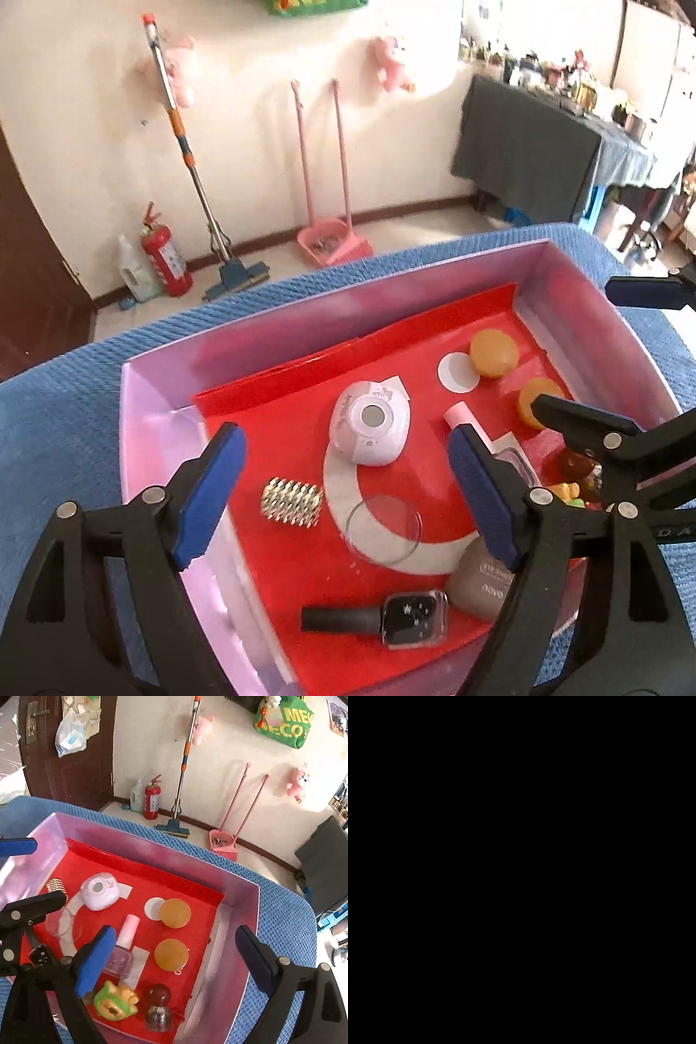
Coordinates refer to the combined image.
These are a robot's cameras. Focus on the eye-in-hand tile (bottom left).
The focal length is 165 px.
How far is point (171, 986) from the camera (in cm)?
16.7
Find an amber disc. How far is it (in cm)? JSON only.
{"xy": [174, 912], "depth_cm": 19.6}
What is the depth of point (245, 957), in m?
0.087
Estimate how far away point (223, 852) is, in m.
1.206
